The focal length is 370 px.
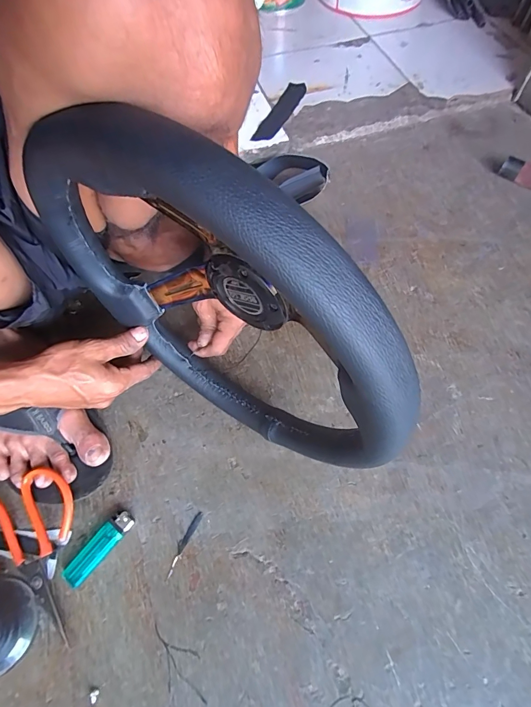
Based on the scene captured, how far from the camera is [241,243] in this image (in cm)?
15.9

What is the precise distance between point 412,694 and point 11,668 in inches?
14.67

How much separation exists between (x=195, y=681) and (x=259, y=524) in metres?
0.144

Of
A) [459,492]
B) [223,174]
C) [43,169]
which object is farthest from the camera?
[459,492]

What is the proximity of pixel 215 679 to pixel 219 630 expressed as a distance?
0.037 metres

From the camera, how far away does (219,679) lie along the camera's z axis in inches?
13.62

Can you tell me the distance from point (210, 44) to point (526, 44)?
973 millimetres

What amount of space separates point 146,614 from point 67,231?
369 mm

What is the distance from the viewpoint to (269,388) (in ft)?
1.561

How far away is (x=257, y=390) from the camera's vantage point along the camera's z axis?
0.474 m

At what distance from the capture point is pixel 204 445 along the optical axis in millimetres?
442

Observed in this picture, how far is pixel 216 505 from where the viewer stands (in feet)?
1.351

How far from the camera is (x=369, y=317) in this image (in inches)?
6.71

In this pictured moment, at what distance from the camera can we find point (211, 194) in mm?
154

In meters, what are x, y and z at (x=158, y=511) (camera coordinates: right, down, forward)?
(-0.118, 0.174, 0.411)

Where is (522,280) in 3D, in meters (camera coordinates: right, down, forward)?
(0.372, -0.106, 0.541)

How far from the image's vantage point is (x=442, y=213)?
0.610 meters

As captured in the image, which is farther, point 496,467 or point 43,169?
point 496,467

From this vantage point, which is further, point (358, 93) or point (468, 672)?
point (358, 93)

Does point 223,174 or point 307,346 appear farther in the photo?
point 307,346

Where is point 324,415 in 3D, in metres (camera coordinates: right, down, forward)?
(0.072, 0.076, 0.459)

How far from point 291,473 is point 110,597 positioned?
0.221m

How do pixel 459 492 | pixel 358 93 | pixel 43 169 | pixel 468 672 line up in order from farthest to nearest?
pixel 358 93
pixel 459 492
pixel 468 672
pixel 43 169
